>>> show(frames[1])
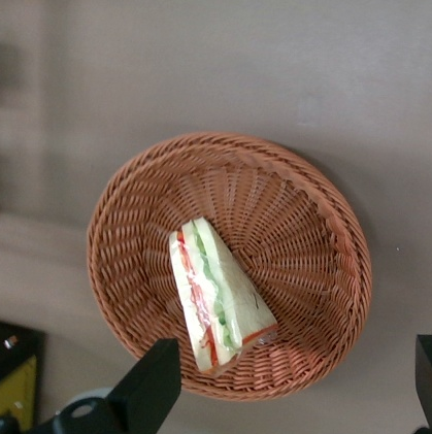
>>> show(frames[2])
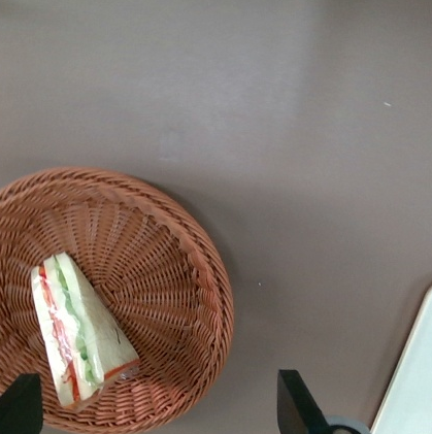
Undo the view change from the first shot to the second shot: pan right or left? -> left
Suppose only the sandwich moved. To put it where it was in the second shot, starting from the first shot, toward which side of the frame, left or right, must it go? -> left
